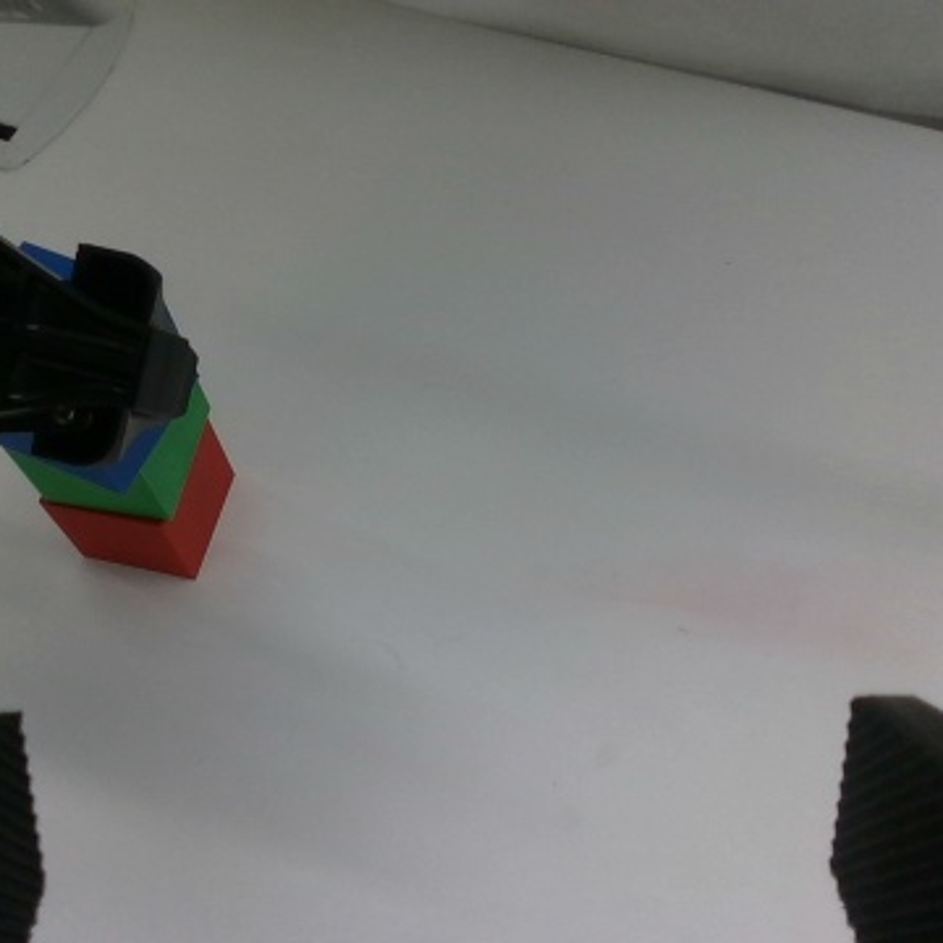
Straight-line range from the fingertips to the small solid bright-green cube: 32.0 centimetres.
